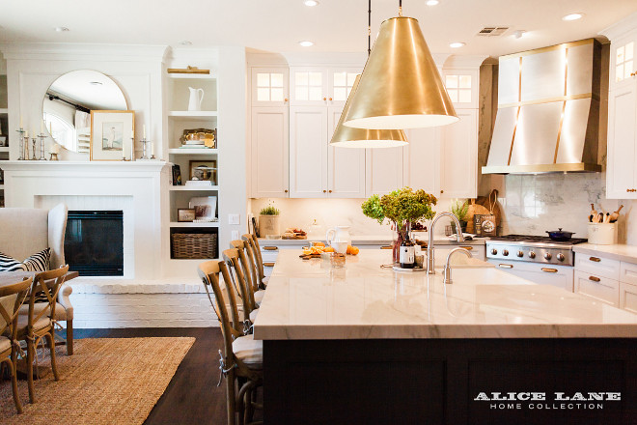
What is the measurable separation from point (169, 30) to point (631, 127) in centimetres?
415

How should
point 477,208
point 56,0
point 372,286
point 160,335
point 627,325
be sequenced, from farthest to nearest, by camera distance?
point 477,208
point 160,335
point 56,0
point 372,286
point 627,325

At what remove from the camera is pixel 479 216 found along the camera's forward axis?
528cm

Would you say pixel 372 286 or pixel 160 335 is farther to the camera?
pixel 160 335

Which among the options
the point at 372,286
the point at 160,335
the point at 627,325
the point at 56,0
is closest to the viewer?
the point at 627,325

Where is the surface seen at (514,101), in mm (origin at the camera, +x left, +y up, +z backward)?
(-2031, 1143, -4969)

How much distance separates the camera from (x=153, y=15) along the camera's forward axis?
4082 millimetres

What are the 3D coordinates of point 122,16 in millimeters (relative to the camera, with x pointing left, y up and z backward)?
(1678, 1670, -4105)

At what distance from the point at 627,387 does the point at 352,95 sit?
5.54ft

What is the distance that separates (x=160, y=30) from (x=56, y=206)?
1.94m

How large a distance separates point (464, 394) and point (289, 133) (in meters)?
3.95

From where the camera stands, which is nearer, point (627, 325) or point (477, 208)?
point (627, 325)

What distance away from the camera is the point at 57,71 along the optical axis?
16.4 ft

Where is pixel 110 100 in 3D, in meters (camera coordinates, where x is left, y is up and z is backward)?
(2.18, 1.17, -5.04)

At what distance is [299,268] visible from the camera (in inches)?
117

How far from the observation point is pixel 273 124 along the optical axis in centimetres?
523

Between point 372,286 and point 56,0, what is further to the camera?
point 56,0

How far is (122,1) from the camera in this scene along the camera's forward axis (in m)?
3.76

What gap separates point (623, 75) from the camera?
4.20 m

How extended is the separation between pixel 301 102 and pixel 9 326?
341 cm

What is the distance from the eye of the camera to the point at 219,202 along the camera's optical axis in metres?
5.03

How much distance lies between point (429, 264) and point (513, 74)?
3.18m

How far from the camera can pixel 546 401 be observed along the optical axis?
5.49 feet
